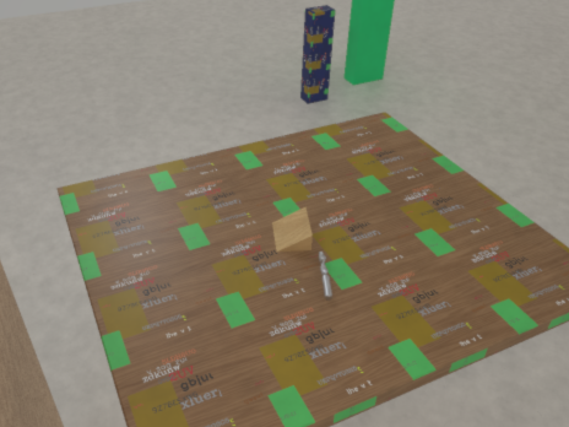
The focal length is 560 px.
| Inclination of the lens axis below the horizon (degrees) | 38 |
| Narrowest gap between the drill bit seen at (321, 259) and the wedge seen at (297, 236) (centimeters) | 2.0 |
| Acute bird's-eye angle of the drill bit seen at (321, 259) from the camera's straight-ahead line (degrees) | 4 |
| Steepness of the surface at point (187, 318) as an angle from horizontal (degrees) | 0 |
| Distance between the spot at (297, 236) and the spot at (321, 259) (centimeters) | 6.2 |
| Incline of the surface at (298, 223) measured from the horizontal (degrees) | 29 |
